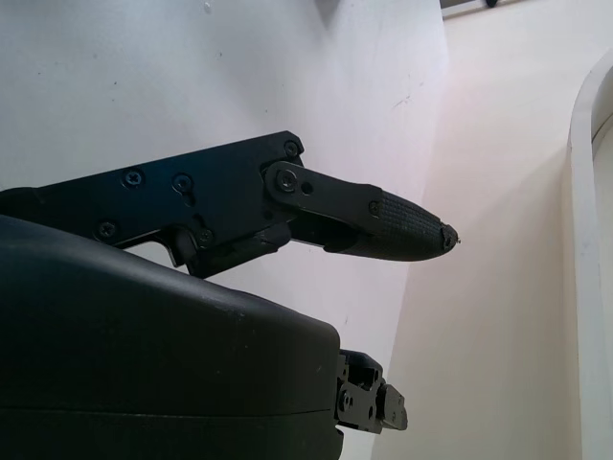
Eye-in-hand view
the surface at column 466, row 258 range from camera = 52.5cm
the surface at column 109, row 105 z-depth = 17.8cm
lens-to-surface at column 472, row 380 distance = 46.8cm
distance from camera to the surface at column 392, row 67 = 45.2cm
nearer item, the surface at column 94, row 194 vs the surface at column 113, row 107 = the surface at column 94, row 194
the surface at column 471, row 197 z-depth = 55.3cm
